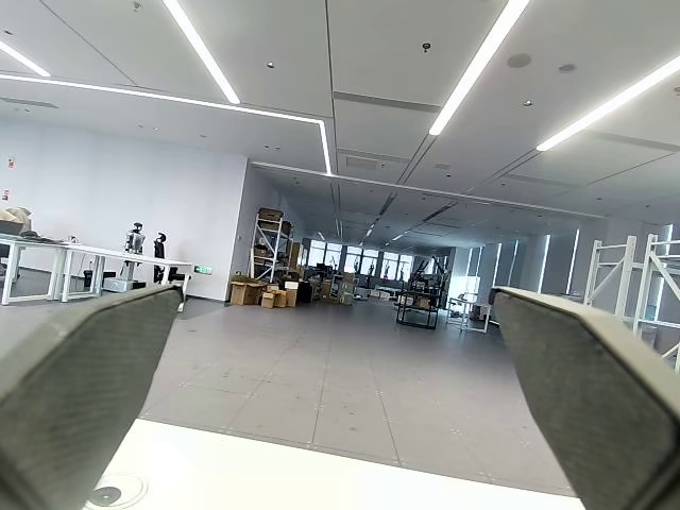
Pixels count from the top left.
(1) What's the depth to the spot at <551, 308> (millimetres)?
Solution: 68 mm.
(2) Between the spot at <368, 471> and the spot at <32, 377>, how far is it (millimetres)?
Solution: 442 mm.
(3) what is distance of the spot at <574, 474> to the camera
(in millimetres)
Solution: 62 mm.
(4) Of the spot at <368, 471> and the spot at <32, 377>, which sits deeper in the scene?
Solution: The spot at <368, 471>.
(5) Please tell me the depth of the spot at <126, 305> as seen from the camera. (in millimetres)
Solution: 68 mm.
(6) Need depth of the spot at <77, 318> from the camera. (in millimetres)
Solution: 56 mm.
